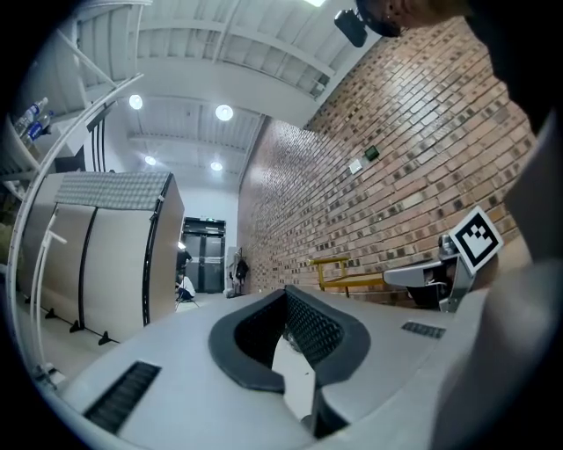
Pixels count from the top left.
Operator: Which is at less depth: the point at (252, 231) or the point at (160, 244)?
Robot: point at (160, 244)
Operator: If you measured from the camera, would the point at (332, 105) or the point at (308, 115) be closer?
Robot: point at (332, 105)
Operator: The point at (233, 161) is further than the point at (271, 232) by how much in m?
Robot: 3.45
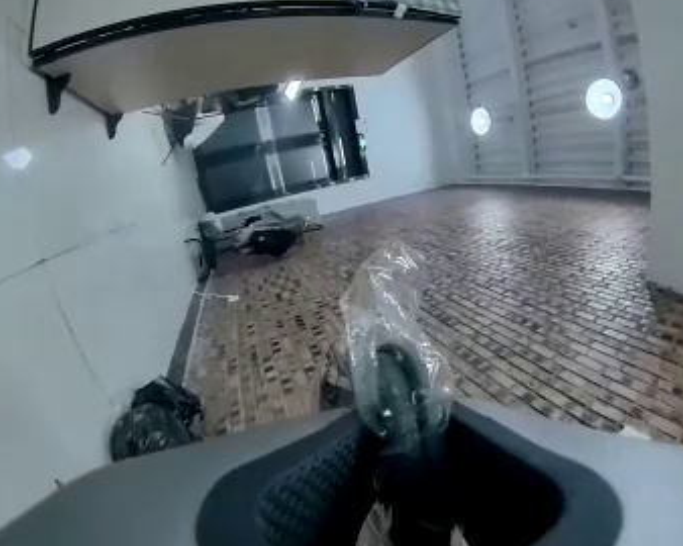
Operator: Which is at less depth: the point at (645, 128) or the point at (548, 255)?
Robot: point at (548, 255)
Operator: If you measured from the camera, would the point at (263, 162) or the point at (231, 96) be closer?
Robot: point at (231, 96)
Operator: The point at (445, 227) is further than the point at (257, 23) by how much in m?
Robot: 2.16
